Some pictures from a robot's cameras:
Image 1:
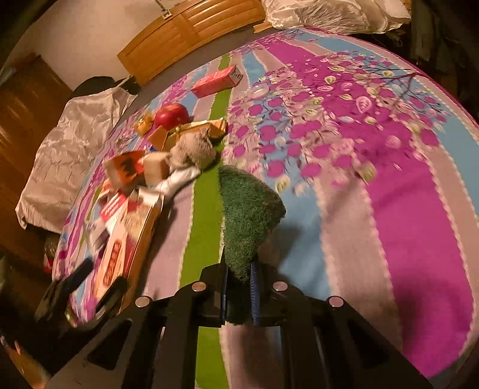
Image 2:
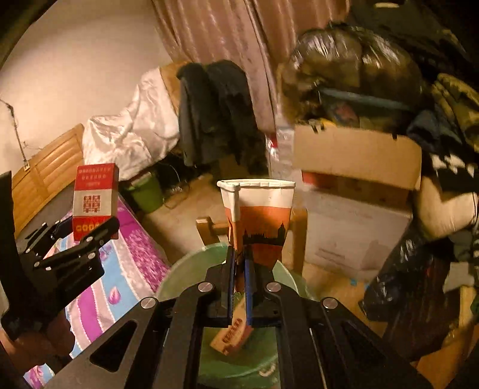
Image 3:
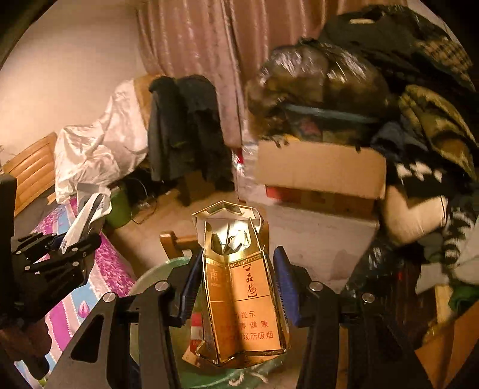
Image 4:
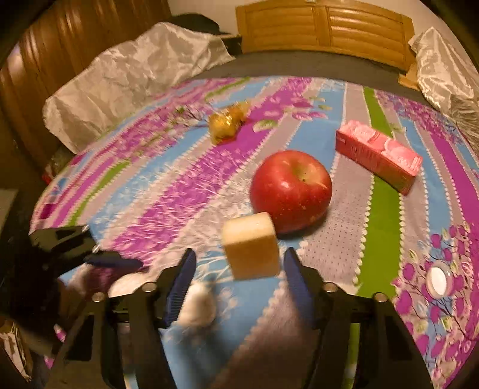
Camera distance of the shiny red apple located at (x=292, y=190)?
Around 12.6cm
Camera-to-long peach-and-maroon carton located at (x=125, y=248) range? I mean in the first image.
Around 17.3cm
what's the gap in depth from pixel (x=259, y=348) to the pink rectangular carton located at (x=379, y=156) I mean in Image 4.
Around 6.1cm
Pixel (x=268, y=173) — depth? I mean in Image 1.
Around 18.4cm
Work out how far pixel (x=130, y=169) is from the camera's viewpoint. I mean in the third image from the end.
Around 121.0cm
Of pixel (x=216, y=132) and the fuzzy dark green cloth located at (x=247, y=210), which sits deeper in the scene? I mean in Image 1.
Pixel (x=216, y=132)
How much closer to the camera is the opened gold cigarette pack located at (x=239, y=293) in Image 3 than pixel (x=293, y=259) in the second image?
34.5cm
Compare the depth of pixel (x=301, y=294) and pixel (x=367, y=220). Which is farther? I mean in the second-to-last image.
Pixel (x=367, y=220)
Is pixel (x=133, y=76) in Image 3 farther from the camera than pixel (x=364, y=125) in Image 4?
Yes
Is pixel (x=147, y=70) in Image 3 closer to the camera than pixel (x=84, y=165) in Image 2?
No
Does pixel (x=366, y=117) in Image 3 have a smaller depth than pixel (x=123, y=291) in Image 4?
No
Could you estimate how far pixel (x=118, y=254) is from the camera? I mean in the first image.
Around 17.1cm
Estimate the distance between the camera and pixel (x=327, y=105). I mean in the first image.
Around 18.9cm
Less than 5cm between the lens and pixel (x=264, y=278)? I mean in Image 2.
No
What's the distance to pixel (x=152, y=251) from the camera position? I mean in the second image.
Around 42.3cm
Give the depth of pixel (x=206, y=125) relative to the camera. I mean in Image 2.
Around 109.8cm
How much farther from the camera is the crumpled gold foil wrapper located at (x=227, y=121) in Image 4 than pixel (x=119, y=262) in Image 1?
10.8cm
